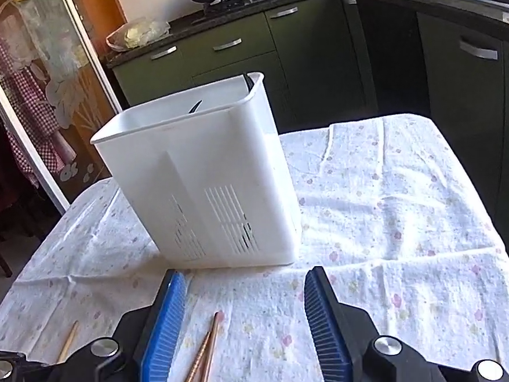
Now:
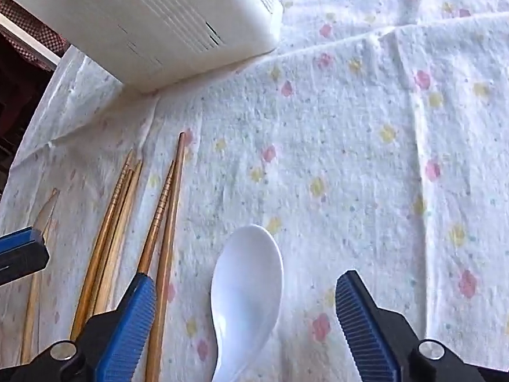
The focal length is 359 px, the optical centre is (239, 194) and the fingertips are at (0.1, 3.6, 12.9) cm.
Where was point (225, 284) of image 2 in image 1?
out of view
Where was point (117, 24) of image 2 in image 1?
[182, 215]
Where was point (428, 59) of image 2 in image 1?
[402, 286]
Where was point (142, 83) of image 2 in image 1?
[178, 261]
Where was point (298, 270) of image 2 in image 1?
out of view
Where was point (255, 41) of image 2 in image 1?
[283, 256]
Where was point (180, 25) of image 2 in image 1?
[232, 232]
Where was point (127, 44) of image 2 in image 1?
[179, 231]
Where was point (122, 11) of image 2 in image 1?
[193, 209]
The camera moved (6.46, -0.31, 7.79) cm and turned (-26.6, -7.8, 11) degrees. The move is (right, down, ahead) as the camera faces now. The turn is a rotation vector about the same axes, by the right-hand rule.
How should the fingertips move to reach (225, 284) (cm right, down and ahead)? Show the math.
Same point in image 1: out of view, so can't triangulate
Depth ≈ 16.2 cm
Right of the camera ≈ -0.7 cm
Down from the camera ≈ 4.2 cm
From the fingertips = (right, down, depth) - fingertips = (-0.7, 4.2, 16.2) - (0.1, 3.6, 12.9) = (-0.8, 0.6, 3.3) cm
Between the fingers? no
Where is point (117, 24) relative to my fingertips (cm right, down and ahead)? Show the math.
Same point in image 1: (182, 215)
Lens distortion: too large to triangulate
Depth ≈ 20.5 cm
Right of the camera ≈ -8.0 cm
Down from the camera ≈ -11.1 cm
From the fingertips = (right, down, depth) - fingertips = (-8.0, -11.1, 20.5) - (0.1, 3.6, 12.9) = (-8.1, -14.7, 7.6) cm
Between the fingers? no
